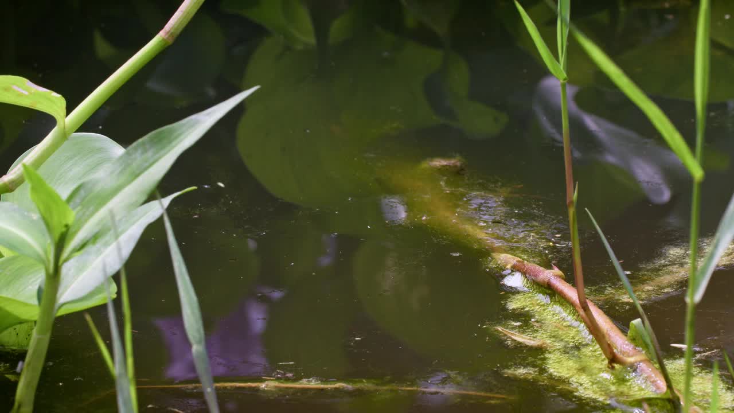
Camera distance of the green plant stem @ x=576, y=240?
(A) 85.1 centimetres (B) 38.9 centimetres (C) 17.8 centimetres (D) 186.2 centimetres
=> A
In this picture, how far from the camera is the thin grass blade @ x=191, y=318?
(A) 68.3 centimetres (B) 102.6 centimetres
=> A
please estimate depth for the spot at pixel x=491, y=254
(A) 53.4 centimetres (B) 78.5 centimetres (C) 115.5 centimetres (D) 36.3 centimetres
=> C
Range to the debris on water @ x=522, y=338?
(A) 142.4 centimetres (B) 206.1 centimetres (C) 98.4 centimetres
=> C
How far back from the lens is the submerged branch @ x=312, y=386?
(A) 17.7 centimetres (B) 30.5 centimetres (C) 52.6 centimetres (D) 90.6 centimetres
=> D
